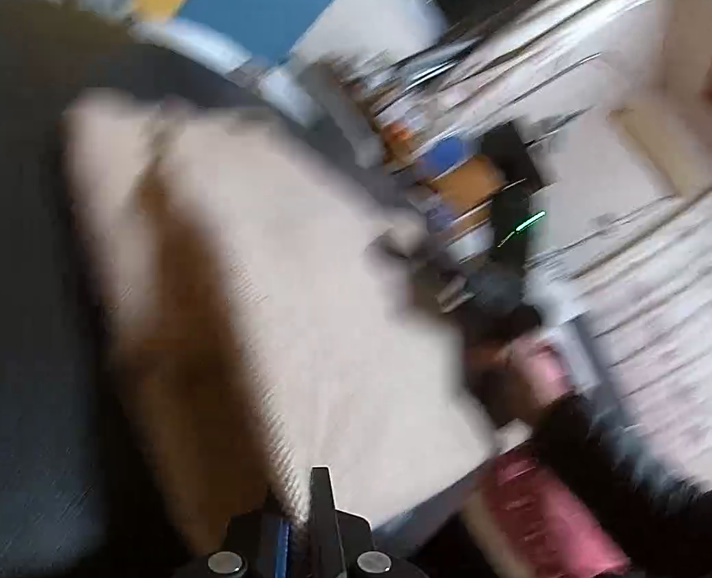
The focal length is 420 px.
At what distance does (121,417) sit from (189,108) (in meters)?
0.26

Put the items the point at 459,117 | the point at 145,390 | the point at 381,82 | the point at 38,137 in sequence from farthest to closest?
the point at 459,117
the point at 381,82
the point at 38,137
the point at 145,390

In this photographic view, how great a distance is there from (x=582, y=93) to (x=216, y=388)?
113.48 inches

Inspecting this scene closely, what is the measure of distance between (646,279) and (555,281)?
2.534 ft

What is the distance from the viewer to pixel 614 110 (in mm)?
2749

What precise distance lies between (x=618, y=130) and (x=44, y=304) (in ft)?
12.20

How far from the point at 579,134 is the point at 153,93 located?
345.5 cm

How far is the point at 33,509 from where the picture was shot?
2.78 inches

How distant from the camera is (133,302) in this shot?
130 mm

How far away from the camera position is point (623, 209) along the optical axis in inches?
109.54

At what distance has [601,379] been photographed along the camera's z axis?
2.66m

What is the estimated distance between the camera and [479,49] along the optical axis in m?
1.58

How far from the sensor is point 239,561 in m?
0.06

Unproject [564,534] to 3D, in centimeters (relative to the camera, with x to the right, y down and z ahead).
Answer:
(65.9, 68.6, 98.8)

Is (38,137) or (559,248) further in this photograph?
(559,248)

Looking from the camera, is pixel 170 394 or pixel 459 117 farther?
pixel 459 117

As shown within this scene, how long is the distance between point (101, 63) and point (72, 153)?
0.14m

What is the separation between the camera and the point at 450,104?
176.0 centimetres

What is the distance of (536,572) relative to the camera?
1010 millimetres

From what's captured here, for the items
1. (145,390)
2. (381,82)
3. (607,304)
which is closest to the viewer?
(145,390)

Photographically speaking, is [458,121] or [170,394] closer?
[170,394]

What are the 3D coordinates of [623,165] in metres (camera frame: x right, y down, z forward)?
(2.134, -1.073, 2.756)

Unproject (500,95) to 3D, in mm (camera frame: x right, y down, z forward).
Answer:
(707, -953, 1795)
